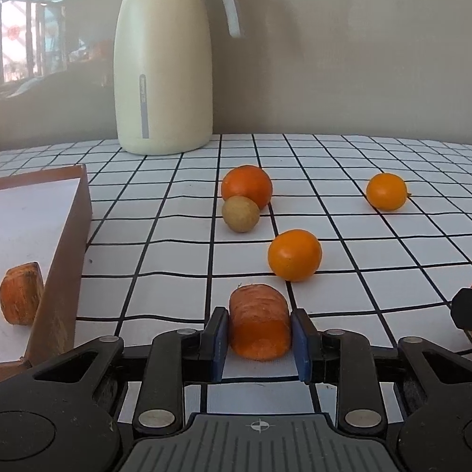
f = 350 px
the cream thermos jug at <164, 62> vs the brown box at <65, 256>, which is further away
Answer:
The cream thermos jug
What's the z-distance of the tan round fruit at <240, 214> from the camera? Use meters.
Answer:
Approximately 0.249 m
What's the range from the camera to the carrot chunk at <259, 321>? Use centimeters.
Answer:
Approximately 13.5 cm
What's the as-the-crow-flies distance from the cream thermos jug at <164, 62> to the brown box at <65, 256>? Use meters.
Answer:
Approximately 0.297 m
